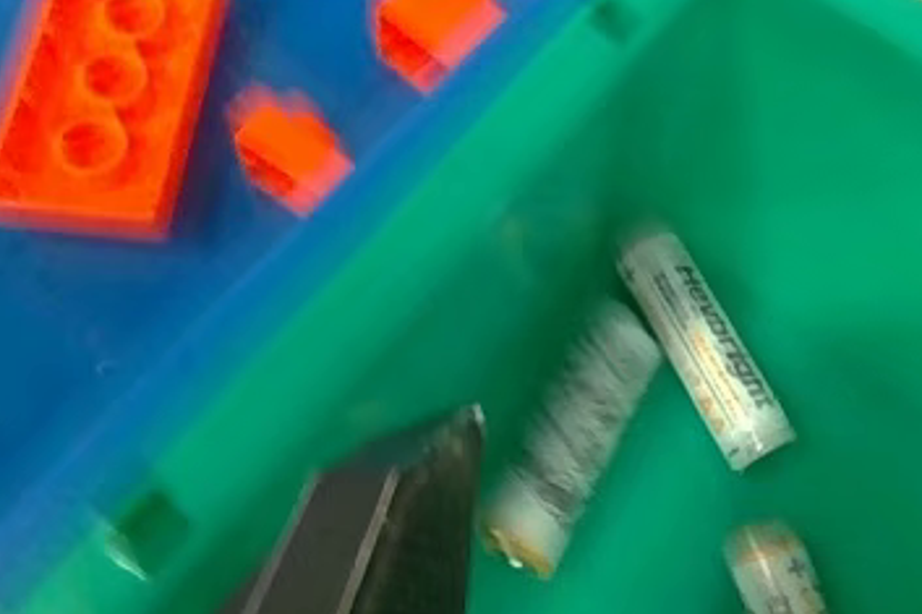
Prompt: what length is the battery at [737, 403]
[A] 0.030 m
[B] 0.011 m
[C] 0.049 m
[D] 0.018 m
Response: [C] 0.049 m

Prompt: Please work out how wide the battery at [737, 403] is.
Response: 0.014 m.

